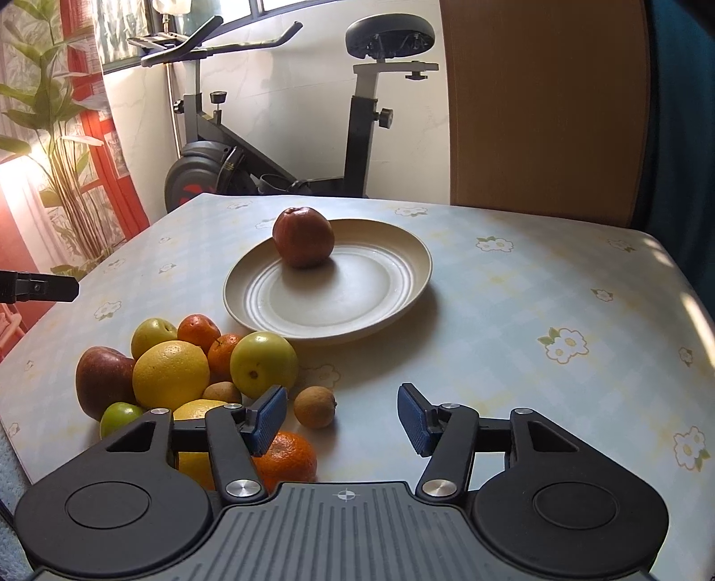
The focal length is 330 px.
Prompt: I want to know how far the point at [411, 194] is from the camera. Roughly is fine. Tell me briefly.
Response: Looks like 44 inches.

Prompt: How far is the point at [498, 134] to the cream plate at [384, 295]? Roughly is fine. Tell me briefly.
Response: Roughly 12 inches.

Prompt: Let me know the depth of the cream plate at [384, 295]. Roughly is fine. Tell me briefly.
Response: I'd say 12 inches.

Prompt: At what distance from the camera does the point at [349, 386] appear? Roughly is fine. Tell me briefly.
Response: The camera is 9 inches from the point at [349, 386].

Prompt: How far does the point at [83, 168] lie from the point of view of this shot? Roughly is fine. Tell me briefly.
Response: Around 24 inches.

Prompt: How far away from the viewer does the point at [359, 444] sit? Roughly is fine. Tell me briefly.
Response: That's 8 inches.

